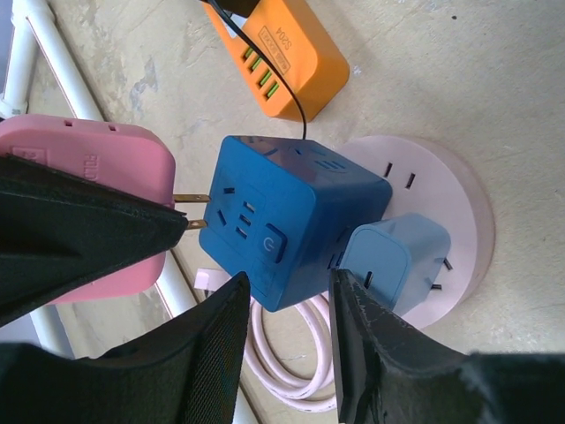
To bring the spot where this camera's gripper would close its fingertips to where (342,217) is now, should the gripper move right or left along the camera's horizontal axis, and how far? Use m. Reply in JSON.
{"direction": "right", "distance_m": 0.019}

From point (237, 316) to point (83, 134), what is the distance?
0.07 metres

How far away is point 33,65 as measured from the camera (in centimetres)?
56.0

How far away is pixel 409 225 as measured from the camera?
0.497 ft

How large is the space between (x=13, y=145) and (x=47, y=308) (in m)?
0.62

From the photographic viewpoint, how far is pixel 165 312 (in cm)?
39.9

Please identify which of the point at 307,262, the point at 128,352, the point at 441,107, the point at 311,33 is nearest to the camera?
the point at 128,352

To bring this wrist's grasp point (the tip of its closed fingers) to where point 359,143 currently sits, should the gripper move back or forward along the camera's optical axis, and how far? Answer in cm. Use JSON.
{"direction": "forward", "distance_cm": 4.1}

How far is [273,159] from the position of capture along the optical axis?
6.07 inches

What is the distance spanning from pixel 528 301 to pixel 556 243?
0.03 metres

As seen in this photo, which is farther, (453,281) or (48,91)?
(48,91)

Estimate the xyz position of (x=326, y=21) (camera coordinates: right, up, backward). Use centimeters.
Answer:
(2.7, 11.5, -22.8)

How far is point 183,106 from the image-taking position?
0.34 m

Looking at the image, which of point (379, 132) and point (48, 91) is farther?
point (48, 91)

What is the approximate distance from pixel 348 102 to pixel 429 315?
129mm

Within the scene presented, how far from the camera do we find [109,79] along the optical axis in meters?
0.42

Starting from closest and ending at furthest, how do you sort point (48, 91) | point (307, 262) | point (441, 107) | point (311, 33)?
point (307, 262) → point (441, 107) → point (311, 33) → point (48, 91)

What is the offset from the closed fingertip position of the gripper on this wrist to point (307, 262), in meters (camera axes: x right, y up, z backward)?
(0.005, 0.005, -0.005)

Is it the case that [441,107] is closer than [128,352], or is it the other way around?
[128,352]

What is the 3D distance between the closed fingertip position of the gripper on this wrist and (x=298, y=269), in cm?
0.4

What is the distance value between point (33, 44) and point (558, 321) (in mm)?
648

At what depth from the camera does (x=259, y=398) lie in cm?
30.9

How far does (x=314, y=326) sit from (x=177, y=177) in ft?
0.63

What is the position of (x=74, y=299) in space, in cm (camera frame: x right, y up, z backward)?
(-7.5, -3.2, -14.4)

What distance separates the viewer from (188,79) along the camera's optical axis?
1.079ft

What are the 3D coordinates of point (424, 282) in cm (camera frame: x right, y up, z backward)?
(6.0, -3.0, -15.5)

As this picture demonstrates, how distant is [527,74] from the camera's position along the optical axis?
0.16 m
